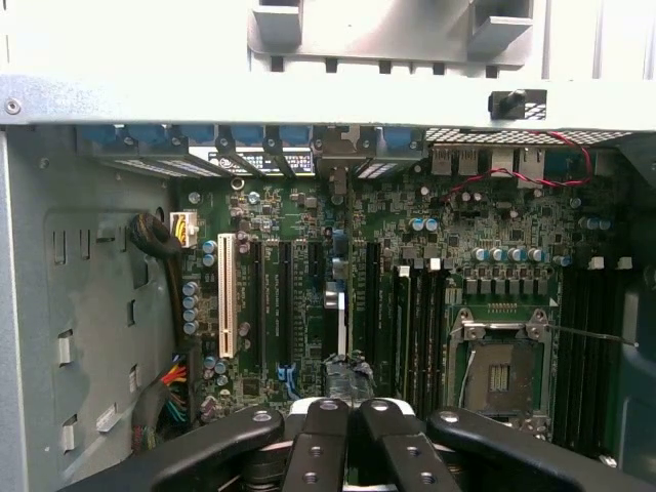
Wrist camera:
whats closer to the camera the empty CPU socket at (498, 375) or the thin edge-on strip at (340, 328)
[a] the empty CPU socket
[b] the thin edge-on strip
[b]
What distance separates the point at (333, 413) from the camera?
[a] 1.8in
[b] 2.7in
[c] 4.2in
[c]
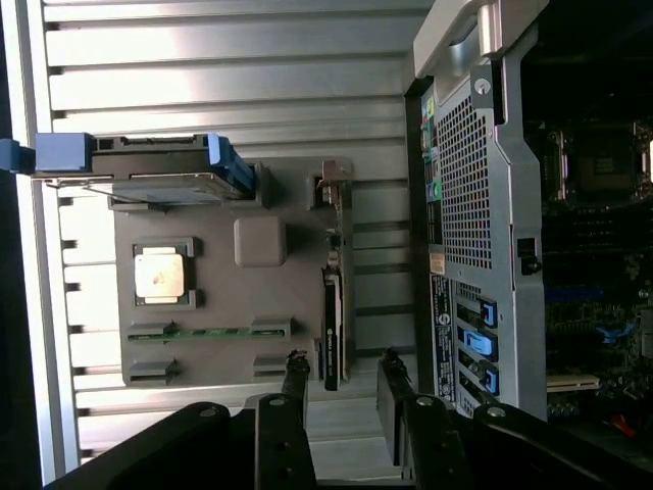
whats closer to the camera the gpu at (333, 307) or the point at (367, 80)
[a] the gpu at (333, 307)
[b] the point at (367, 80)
[a]
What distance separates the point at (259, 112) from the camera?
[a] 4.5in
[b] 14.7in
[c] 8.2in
[b]
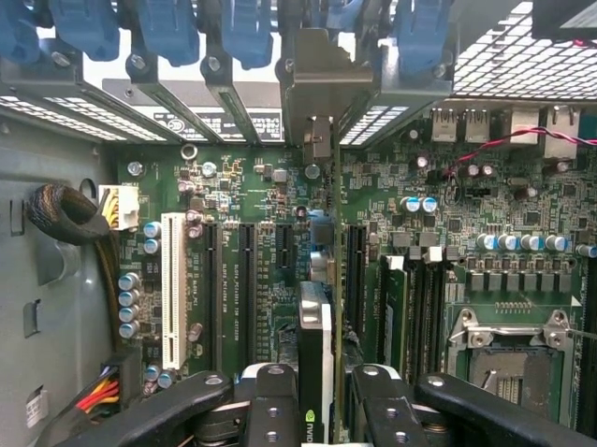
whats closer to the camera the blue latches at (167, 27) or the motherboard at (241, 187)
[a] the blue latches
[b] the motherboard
[a]
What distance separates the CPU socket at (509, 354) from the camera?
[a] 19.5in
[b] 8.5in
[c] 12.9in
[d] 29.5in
[b]
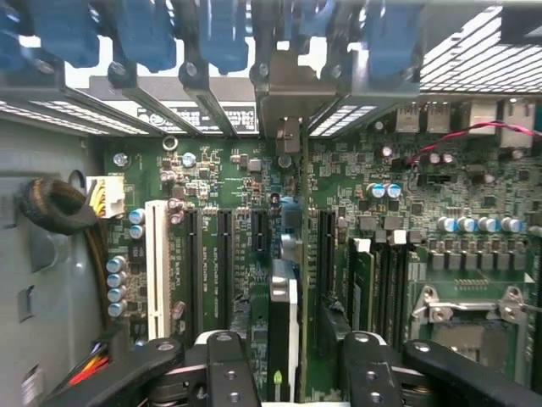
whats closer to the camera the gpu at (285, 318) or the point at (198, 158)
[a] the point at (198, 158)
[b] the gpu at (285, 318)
[b]
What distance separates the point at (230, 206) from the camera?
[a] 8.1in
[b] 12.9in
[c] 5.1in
[a]
